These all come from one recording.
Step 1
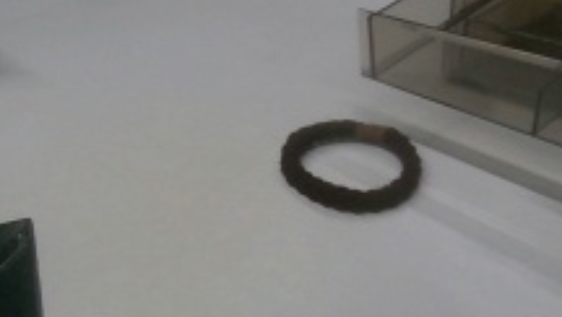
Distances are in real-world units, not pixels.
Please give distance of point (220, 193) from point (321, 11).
about 21.3 centimeters
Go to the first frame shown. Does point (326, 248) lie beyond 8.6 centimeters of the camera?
yes
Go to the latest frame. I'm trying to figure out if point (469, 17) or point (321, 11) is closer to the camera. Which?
point (469, 17)
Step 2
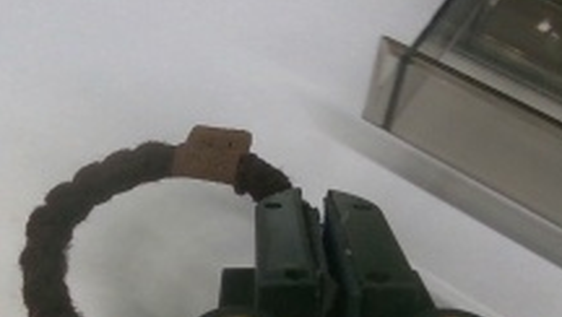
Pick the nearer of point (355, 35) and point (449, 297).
point (449, 297)
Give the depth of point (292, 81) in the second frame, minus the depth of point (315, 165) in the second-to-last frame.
-5.9 centimeters
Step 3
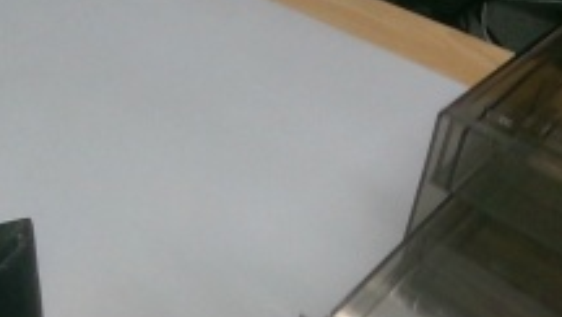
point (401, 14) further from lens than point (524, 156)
yes
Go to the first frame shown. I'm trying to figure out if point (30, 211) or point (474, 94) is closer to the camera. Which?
point (474, 94)
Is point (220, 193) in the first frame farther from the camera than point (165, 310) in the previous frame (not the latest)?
yes
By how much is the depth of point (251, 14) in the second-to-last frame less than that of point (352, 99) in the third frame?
16.0 centimeters
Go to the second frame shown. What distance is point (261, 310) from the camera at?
about 7.5 centimeters
